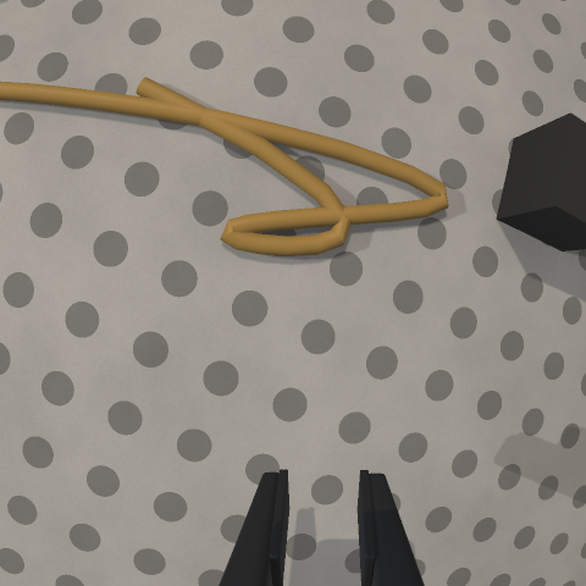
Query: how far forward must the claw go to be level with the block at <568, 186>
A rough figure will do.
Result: The block at <568, 186> is 7cm ahead.
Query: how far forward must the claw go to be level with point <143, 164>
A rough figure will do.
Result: Point <143, 164> is 8cm ahead.
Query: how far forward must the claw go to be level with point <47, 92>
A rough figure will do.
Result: Point <47, 92> is 7cm ahead.
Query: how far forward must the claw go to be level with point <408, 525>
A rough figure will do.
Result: Point <408, 525> is 5cm ahead.
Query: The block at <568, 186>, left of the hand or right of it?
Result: Looks like right.
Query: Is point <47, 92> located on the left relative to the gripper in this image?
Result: Yes.
